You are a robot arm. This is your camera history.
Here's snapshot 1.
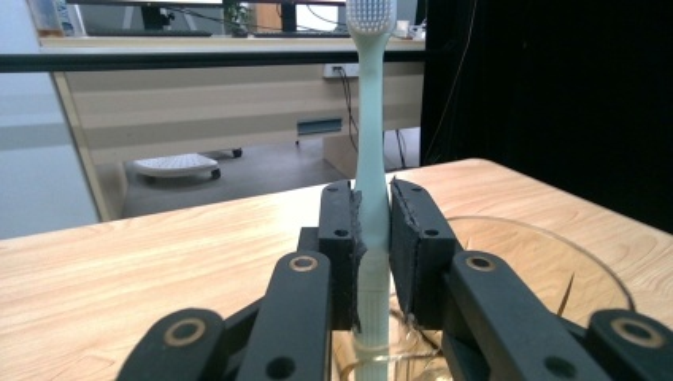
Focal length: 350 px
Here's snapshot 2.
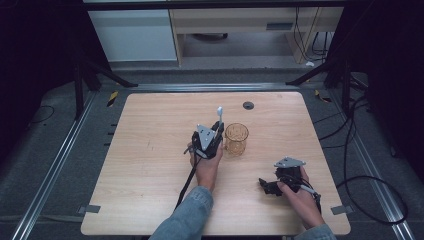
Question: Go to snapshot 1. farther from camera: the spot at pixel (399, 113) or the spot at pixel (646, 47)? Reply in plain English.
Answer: Checking the spot at pixel (399, 113) against the spot at pixel (646, 47), the farther from the camera turns out to be the spot at pixel (399, 113).

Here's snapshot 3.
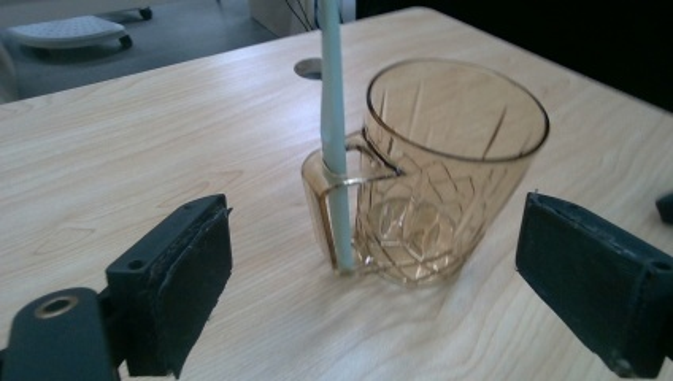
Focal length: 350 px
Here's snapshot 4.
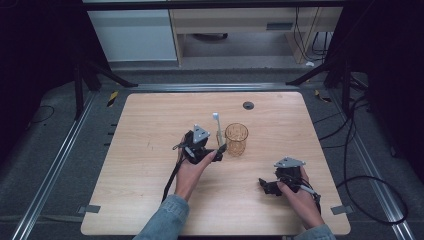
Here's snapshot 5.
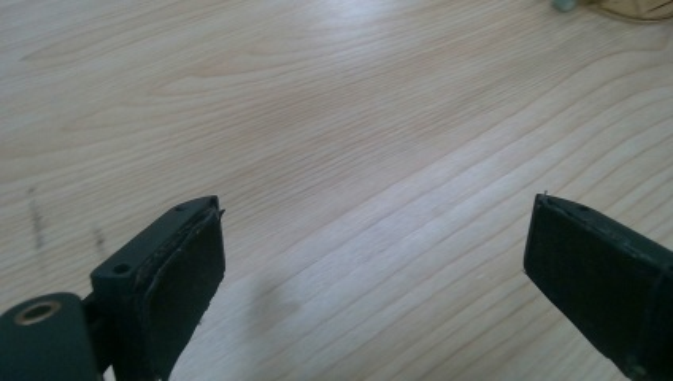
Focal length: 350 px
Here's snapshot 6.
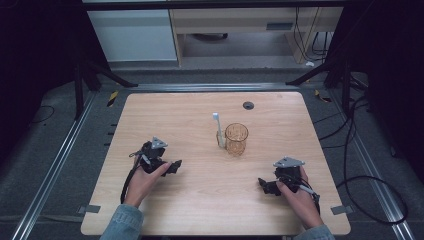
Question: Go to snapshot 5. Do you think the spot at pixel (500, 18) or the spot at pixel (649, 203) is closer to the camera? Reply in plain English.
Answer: Of the spot at pixel (500, 18) and the spot at pixel (649, 203), nearest the camera position is the spot at pixel (649, 203).

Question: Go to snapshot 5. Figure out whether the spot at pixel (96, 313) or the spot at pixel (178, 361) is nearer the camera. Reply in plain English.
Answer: Of the two, the spot at pixel (178, 361) and the spot at pixel (96, 313), the one nearest the camera is the spot at pixel (96, 313).

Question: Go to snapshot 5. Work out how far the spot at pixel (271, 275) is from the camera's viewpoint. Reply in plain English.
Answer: Looking through the camera, the spot at pixel (271, 275) is about 0.13 m away.

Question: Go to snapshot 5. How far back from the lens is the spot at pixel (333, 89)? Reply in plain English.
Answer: The spot at pixel (333, 89) has a depth from the camera of 0.17 m.

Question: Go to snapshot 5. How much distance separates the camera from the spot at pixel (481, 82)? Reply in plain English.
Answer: The distance from the camera to the spot at pixel (481, 82) comes out to 0.17 m.

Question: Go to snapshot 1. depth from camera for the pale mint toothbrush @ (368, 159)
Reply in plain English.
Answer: The pale mint toothbrush @ (368, 159) has a depth from the camera of 0.10 m.

